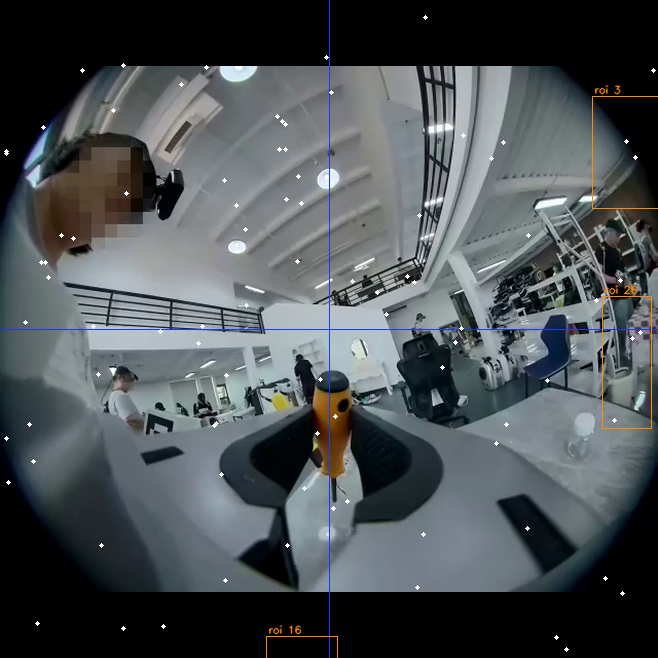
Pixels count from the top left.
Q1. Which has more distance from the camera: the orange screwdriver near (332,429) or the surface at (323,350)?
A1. surface at (323,350)

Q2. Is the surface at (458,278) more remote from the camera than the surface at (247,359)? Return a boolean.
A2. false

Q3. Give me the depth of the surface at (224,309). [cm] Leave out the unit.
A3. 423

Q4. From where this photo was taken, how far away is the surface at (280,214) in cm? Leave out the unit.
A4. 448

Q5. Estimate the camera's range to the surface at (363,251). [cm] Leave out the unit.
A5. 731

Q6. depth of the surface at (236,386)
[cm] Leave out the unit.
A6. 648

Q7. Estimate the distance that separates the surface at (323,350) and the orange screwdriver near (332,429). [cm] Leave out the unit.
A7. 427

